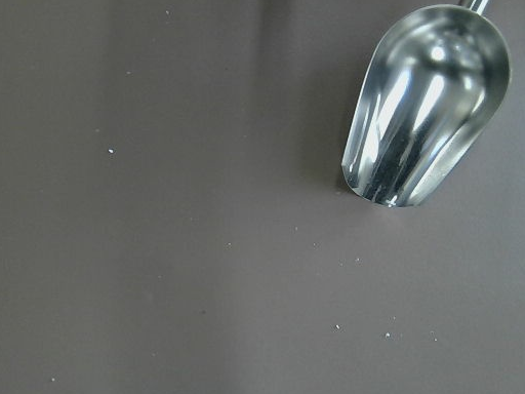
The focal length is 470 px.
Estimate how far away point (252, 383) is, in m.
0.373
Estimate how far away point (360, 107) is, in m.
0.344
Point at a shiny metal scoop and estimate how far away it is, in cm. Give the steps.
Location: (437, 77)
Opposite edges: (383, 39), (493, 114)
Span in the image = √((493 - 383)² + (114 - 39)²) = 133 px
Real span ≈ 9.4 cm
Depth = focal length × real span / span in the image = 470 × 9.4 / 133 = 33.2 cm
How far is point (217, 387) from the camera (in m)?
0.374
